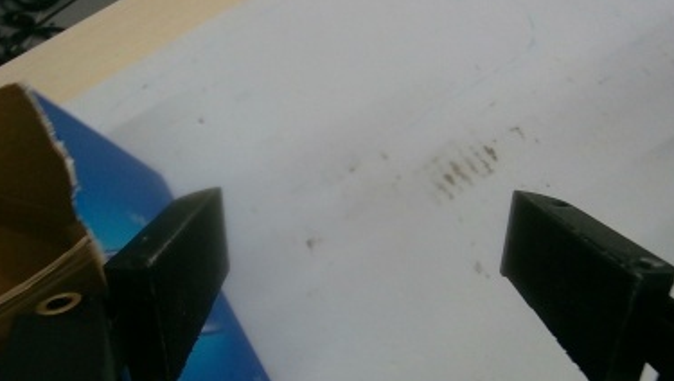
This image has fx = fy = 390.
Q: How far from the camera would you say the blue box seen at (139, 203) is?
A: 25.3cm.
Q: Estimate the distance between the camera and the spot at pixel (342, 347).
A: 31.6cm.
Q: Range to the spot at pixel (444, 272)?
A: 32.9cm.
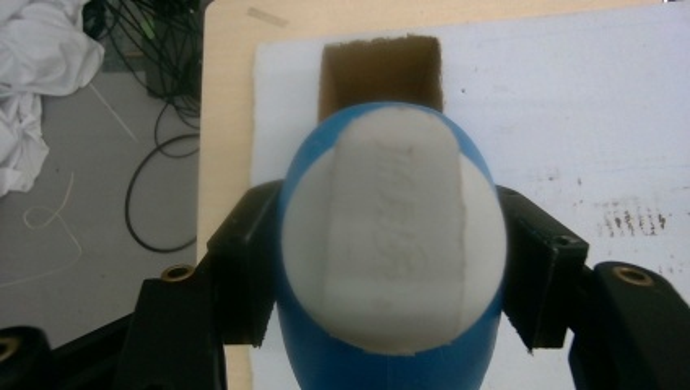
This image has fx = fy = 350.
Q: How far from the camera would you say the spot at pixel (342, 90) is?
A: 36.5cm.
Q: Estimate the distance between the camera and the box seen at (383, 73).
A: 33.8cm.
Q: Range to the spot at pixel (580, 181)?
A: 41.0cm.
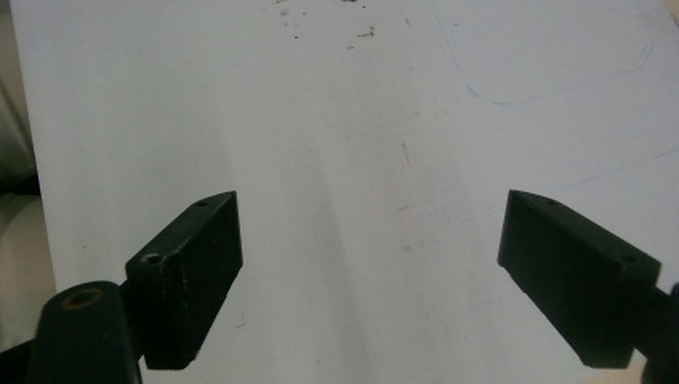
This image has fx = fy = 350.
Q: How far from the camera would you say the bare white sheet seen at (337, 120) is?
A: 24.8cm.
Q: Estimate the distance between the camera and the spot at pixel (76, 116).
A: 23.2cm.
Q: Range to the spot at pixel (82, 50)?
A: 24.1cm.
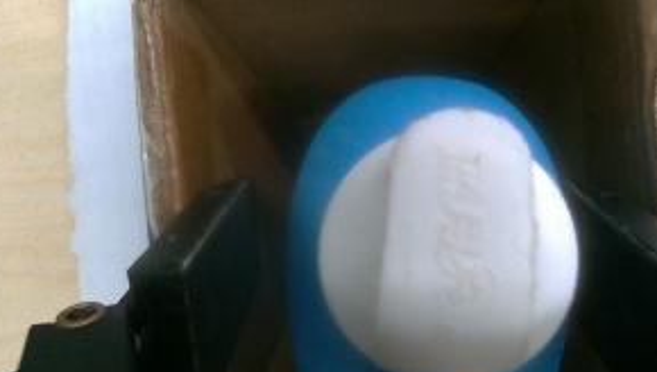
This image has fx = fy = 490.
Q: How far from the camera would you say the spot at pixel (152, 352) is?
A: 7.1cm.
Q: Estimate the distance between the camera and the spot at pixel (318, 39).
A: 14.5cm.
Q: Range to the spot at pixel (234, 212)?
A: 8.8cm.
